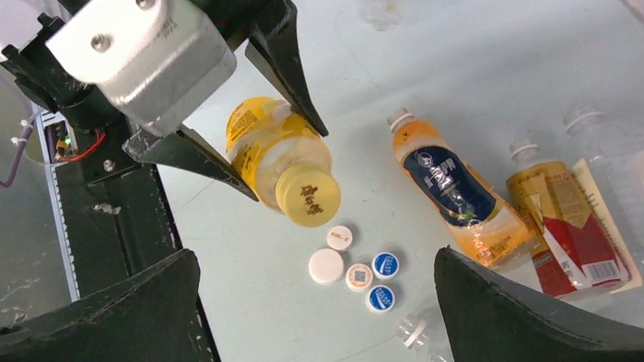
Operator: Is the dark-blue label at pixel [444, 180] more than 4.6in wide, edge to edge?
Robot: no
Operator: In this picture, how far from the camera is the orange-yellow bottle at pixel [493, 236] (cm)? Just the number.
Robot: 40.2
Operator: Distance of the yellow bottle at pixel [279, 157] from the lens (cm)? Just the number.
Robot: 22.2
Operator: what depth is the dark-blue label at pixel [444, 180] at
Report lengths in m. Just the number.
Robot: 0.425
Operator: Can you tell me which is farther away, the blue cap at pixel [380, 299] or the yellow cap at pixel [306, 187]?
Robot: blue cap
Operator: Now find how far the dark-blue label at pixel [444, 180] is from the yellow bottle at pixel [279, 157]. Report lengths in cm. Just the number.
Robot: 25.7
